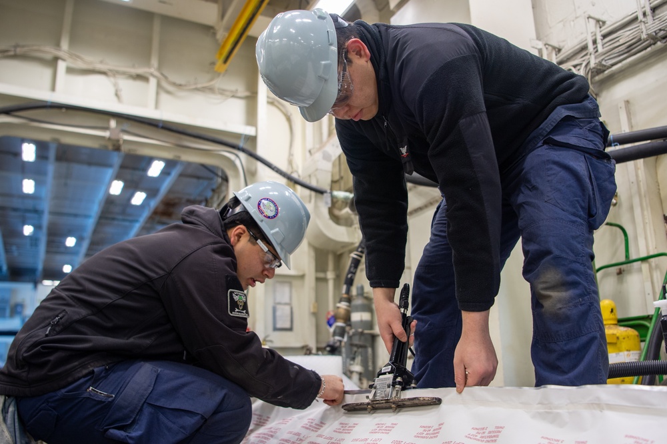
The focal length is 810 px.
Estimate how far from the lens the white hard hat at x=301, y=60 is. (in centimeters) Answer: 194
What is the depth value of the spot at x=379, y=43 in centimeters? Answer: 198
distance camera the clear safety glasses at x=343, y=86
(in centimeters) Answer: 198
